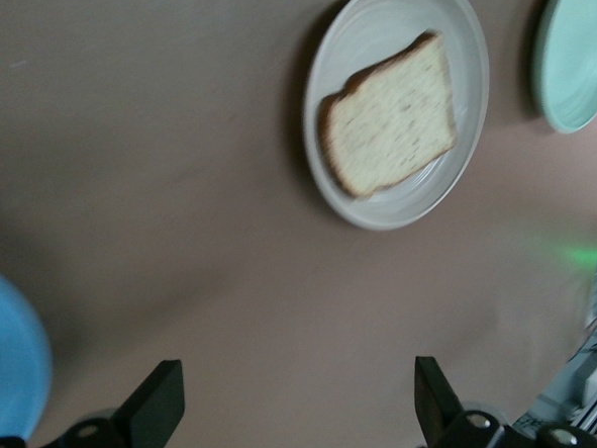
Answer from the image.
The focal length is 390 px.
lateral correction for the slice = right
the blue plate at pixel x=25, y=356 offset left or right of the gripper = left: 15.7 centimetres
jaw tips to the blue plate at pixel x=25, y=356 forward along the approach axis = 5.0 centimetres
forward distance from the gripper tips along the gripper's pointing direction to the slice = 16.6 centimetres
